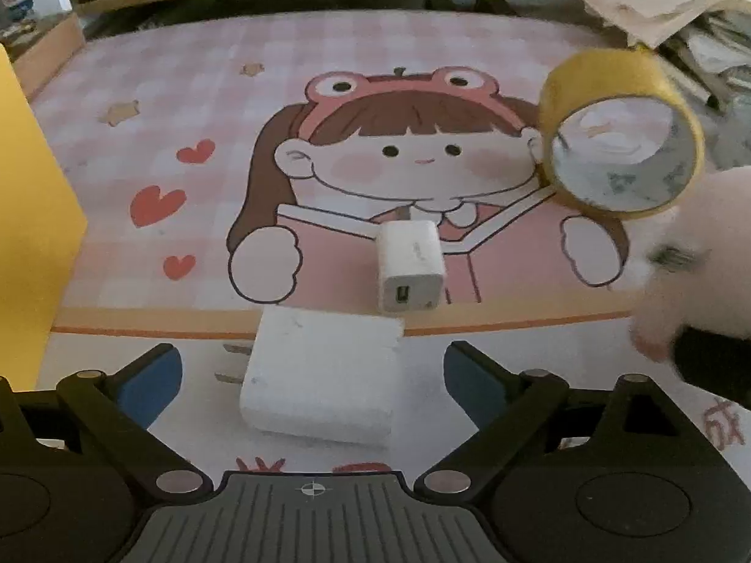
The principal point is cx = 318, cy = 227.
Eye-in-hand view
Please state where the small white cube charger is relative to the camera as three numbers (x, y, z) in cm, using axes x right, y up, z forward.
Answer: [3.5, -1.1, 17.0]
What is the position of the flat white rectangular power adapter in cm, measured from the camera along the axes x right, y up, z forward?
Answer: [0.2, -4.6, 14.0]
